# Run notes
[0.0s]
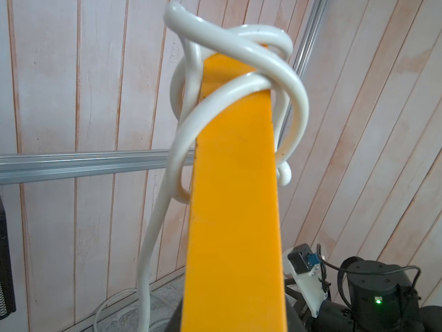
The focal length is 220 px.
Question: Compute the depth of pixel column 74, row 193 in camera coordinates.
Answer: Approximately 410 millimeters.

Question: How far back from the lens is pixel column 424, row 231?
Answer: Approximately 575 millimeters.

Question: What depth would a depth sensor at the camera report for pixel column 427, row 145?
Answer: Approximately 560 millimeters.

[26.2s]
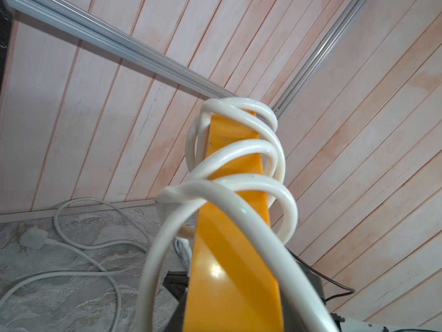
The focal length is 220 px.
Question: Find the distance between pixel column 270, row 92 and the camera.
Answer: Approximately 757 millimeters.

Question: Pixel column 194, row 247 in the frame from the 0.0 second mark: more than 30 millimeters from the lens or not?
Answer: Yes.

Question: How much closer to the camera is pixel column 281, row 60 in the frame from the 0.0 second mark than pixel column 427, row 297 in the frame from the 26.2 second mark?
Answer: 496 millimeters.

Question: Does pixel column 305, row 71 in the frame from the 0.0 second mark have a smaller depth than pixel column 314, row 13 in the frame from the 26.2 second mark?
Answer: No.

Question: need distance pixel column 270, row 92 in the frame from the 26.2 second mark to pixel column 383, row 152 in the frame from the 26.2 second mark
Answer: Approximately 389 millimeters.

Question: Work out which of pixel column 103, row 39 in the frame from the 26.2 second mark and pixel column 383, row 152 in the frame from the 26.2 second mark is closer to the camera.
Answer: Pixel column 103, row 39 in the frame from the 26.2 second mark.

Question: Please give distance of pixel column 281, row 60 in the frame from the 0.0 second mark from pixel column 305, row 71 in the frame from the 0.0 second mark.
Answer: Approximately 768 millimeters.

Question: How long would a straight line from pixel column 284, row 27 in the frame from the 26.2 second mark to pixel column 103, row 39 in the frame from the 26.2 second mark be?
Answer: Approximately 478 millimeters.

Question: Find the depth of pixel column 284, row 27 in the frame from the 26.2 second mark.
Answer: Approximately 608 millimeters.

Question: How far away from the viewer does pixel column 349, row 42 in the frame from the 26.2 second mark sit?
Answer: Approximately 703 millimeters.

